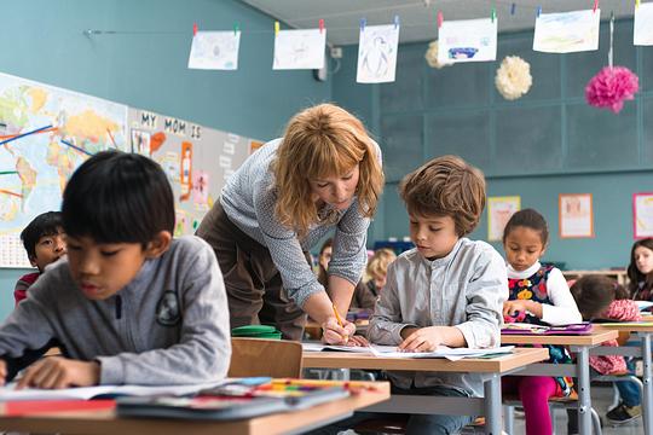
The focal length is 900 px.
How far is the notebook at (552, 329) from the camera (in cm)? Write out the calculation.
Endpoints: (501, 329), (592, 329)
Real span ≈ 27.2 cm
Apparent span = 592 − 501 = 91 px
Depth = focal length × real span / apparent span = 900 × 27.2 / 91 = 269.0 cm
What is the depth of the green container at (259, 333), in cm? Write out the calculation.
Endpoints: (231, 331), (281, 333)
Real span ≈ 11.1 cm
Apparent span = √((281 − 231)² + (333 − 331)²) = 50 px
Depth = focal length × real span / apparent span = 900 × 11.1 / 50 = 199.8 cm
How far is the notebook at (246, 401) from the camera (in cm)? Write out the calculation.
Endpoints: (124, 417), (343, 383)
Real span ≈ 23.8 cm
Apparent span = √((343 − 124)² + (417 − 383)²) = 222 px
Depth = focal length × real span / apparent span = 900 × 23.8 / 222 = 96.5 cm
